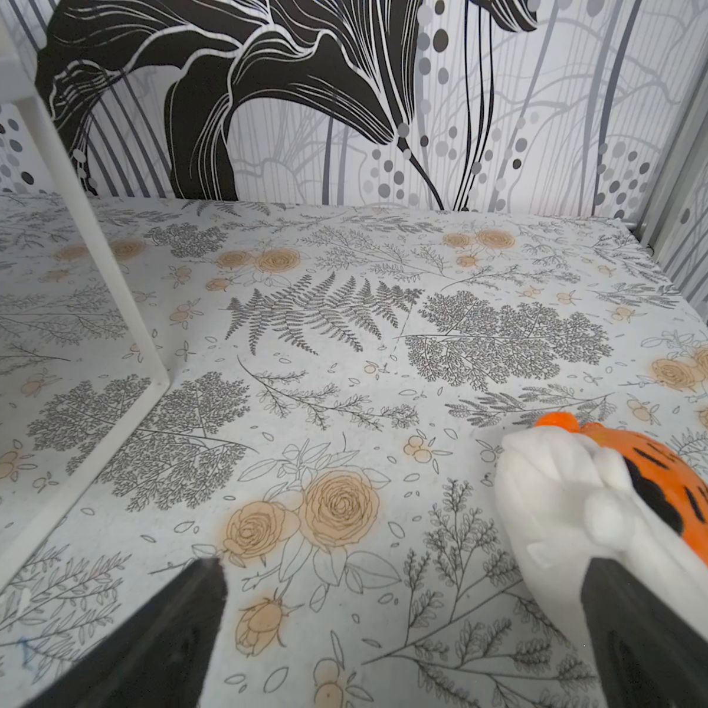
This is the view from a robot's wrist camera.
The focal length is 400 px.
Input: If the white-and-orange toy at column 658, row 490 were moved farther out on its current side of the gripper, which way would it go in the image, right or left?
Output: right
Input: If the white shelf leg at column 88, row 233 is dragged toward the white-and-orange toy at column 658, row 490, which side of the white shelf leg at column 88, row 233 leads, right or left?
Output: right
